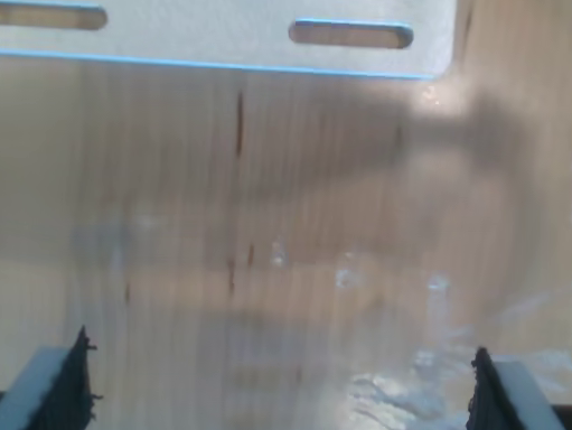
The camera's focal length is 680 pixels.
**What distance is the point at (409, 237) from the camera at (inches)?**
6.8 inches

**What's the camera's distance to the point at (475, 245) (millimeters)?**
174 millimeters

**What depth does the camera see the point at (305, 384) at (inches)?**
7.1 inches

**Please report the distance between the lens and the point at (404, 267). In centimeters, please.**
17.5 centimeters

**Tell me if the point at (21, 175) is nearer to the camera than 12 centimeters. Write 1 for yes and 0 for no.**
0

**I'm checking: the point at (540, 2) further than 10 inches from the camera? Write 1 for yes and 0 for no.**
0

